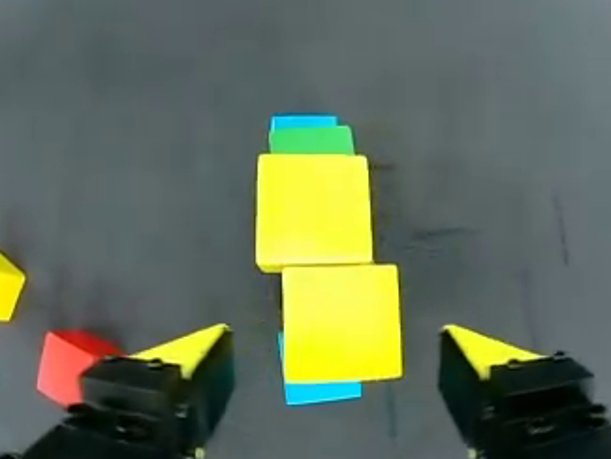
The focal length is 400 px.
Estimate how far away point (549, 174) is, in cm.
21.3
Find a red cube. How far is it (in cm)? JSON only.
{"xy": [68, 352], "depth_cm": 12.7}
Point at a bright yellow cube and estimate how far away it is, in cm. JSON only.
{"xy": [311, 198], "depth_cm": 10.4}
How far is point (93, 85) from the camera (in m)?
0.196
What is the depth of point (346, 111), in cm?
20.9
